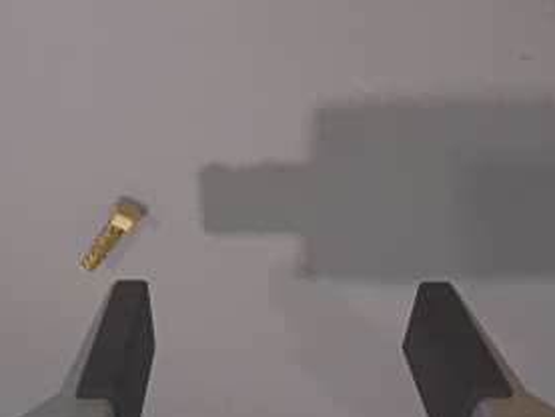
Operator: As viewed from the wrist camera, by how much is the point at <519, 115> above or below the gripper's line? Use a full sentence.
Robot: In the eye-in-hand camera, the up/down gap between the gripper's aim and the point at <519, 115> is 2.7 centimetres up.
Operator: Under 10 centimetres from my fingertips to the bolt?
Robot: Yes.
Operator: Is the point at <519, 115> left or right of the robot hand? Use a full sentence.
Robot: The lateral correction needed for the point at <519, 115> is to the right.
Operator: Are the gripper fingertips closer than 31 centimetres to the point at <505, 303>?
Robot: Yes.
Operator: How far should the end effector advance along its axis to be level with the point at <519, 115>? Use a full sentence.
Robot: Counting only the direction the gripper points, the point at <519, 115> is ahead of the jaw tips by 5.7 centimetres.
